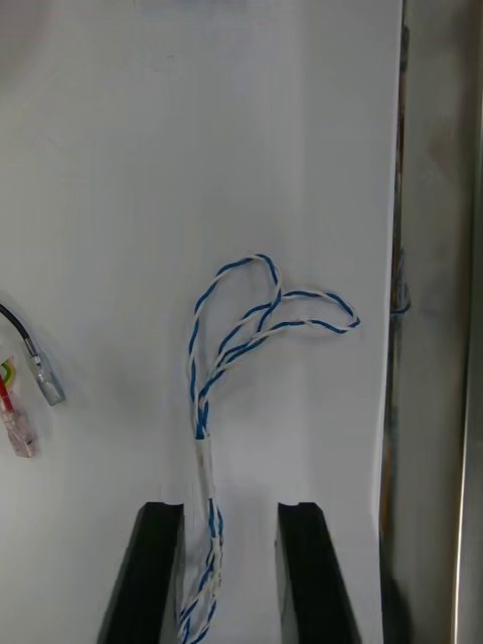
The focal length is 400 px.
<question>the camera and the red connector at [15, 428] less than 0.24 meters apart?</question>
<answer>yes</answer>
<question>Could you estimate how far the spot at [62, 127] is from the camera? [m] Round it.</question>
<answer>0.11 meters</answer>
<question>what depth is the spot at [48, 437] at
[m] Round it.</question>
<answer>0.13 meters</answer>
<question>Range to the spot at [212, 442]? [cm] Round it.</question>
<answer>13 centimeters</answer>
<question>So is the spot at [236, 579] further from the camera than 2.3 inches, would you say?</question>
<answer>yes</answer>
